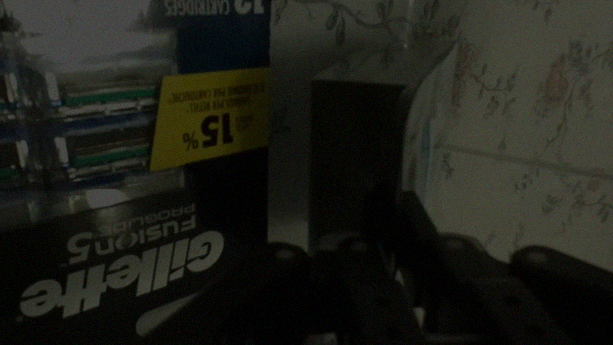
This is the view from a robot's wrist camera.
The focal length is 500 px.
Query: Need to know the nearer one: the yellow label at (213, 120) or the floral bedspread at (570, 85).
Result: The yellow label
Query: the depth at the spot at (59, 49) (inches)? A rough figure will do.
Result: 5 inches
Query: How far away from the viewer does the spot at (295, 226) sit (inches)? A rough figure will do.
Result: 9 inches
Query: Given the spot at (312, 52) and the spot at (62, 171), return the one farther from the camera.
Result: The spot at (312, 52)
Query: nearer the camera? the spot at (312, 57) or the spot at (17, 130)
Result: The spot at (17, 130)
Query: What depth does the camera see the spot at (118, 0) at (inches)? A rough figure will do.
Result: 5 inches
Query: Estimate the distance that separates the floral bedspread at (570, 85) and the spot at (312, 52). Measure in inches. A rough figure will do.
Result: 9 inches
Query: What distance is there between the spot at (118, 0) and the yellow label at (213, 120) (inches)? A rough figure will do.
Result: 2 inches
